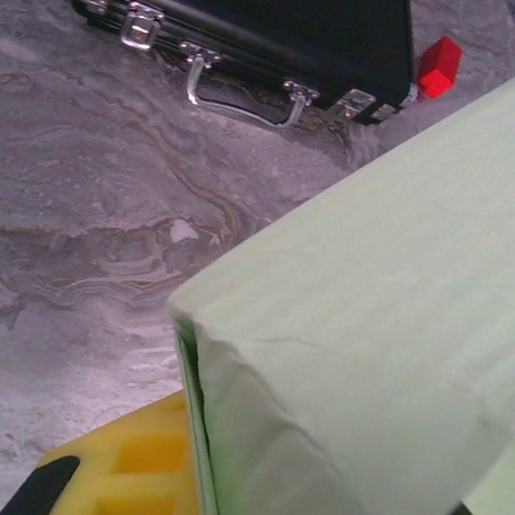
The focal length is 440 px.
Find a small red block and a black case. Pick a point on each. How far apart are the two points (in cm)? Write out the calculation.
Small red block: pixel (441, 59), depth ≈ 48.5 cm
Black case: pixel (326, 38), depth ≈ 36.4 cm
Offset in the image plane ≈ 16.0 cm
Depth offset = 48.5 − 36.4 = 12.1 cm
Straight-line distance = √(offset in the image plane² + depth offset²) = √(16.0² + 12.1²) = 20.1 cm
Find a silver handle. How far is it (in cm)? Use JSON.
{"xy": [201, 58], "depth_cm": 34.6}
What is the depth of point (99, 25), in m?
0.337
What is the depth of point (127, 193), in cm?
32.8
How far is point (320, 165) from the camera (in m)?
0.412
